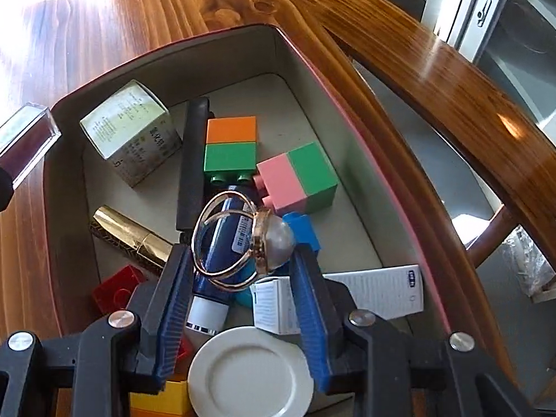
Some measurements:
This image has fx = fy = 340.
Of the box at (129, 128) and the white dish at (251, 385), the one with the larger depth is the box.
